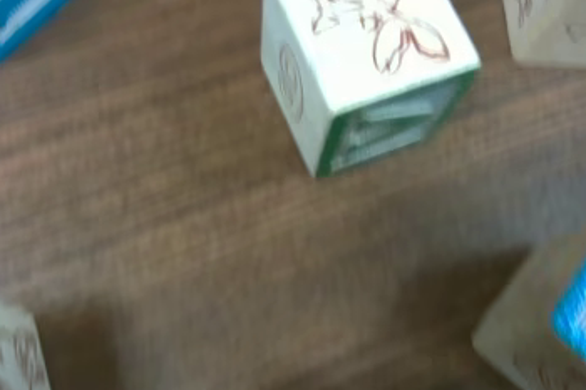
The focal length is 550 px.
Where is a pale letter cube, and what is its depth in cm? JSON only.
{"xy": [370, 62], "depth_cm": 9.5}
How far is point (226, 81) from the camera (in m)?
0.125
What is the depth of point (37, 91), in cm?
12.0
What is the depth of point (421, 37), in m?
0.096
